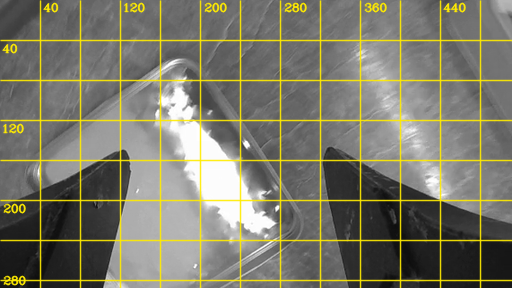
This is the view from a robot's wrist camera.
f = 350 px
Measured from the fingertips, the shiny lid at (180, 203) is 17.4 cm away.
